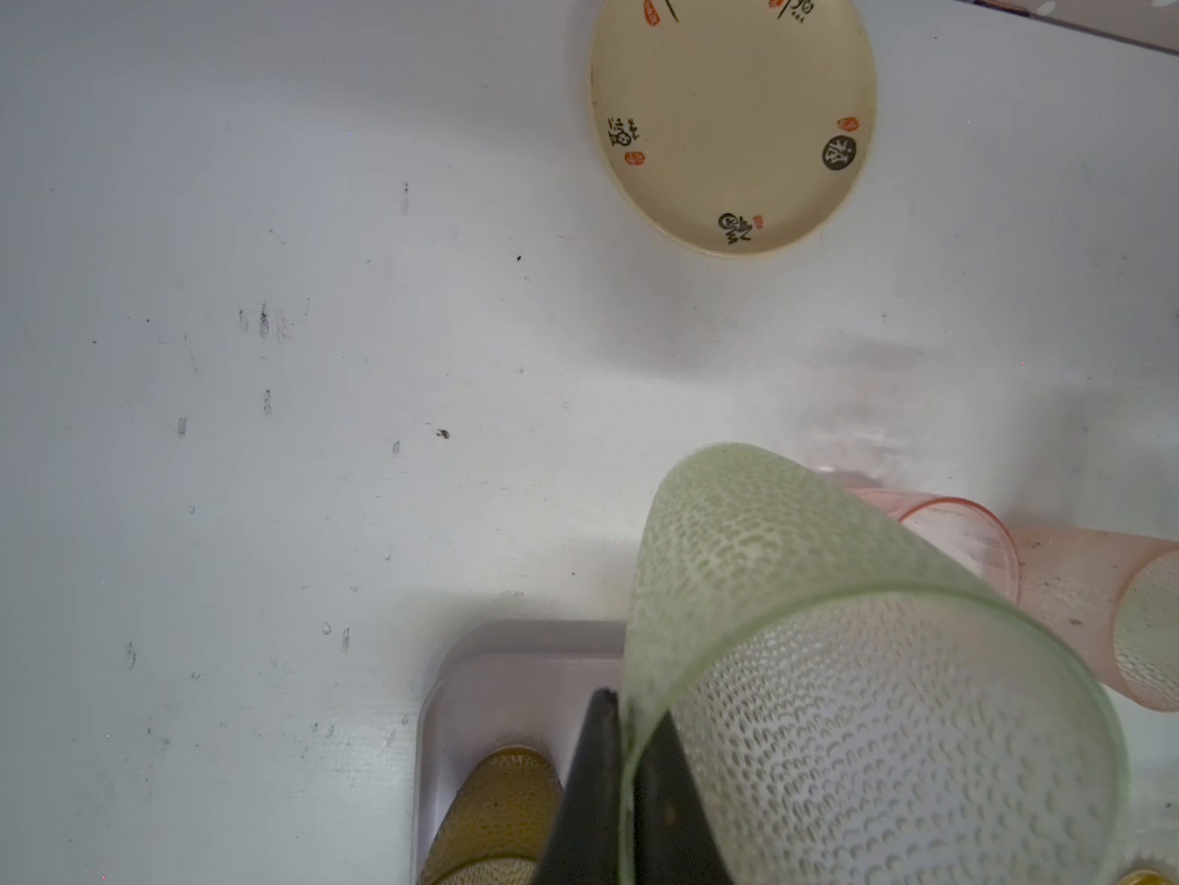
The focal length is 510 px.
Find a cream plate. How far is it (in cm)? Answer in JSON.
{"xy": [734, 81], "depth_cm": 26.9}
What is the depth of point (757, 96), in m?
0.271
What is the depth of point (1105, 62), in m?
0.302
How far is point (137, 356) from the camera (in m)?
0.241
